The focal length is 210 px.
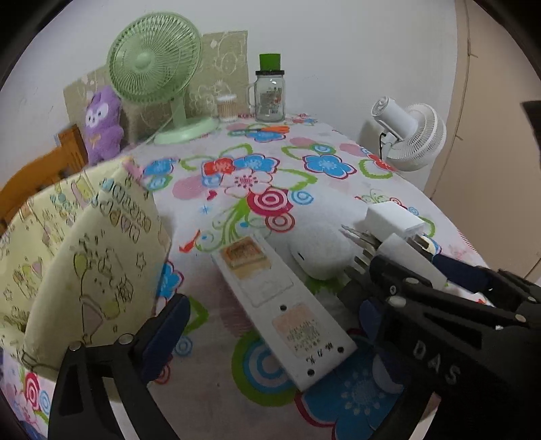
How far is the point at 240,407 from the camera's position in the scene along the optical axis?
0.10 metres

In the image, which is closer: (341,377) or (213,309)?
(341,377)

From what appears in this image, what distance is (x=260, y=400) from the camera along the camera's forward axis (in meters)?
0.10

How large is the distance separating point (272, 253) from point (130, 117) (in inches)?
24.64

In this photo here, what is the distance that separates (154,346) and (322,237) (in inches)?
5.53

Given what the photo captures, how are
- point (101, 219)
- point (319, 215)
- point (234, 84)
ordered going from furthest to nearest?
point (234, 84) → point (319, 215) → point (101, 219)

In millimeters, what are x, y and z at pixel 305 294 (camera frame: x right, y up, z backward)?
(22, -38, -133)

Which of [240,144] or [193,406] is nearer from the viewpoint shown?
[193,406]

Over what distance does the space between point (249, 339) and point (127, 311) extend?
0.274ft

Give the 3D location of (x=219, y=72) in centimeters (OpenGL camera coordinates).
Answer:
(-15.2, 47.0, -44.3)

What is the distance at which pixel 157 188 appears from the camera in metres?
0.27

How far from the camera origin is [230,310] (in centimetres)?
14.5

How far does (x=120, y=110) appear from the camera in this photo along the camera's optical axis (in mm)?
379

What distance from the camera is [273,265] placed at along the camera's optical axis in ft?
0.49

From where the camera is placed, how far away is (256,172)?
282 mm

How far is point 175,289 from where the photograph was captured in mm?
156

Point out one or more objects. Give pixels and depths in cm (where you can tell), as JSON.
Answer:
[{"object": "round white speaker", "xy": [321, 250], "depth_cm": 15.8}, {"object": "long white power strip", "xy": [282, 304], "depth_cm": 12.8}, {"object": "green desk fan", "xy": [158, 78], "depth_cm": 26.4}, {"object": "swab holder", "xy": [226, 108], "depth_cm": 46.5}, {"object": "yellow patterned fabric bin", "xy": [78, 257]}, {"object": "white rectangular block", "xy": [416, 259], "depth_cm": 10.7}]

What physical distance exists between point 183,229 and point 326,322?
165 mm
